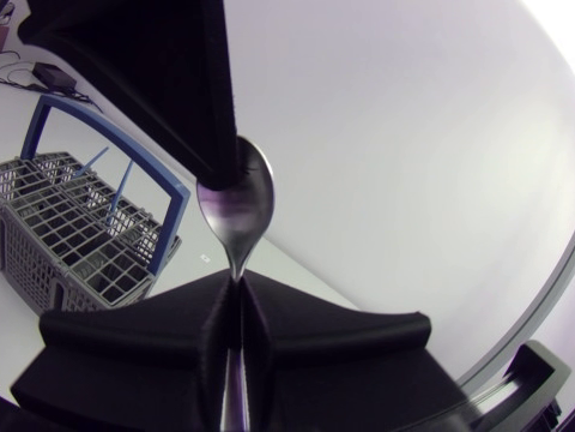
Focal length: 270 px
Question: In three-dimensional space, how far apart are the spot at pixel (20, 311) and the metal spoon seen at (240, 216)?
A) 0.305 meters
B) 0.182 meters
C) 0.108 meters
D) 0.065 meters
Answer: A)

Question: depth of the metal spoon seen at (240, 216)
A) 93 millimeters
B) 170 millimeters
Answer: A)

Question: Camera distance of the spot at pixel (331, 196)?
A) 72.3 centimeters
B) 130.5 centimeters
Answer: A)

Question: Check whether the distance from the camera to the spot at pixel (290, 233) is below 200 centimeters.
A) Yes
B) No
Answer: A)

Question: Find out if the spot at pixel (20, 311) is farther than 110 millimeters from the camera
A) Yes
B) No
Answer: A)

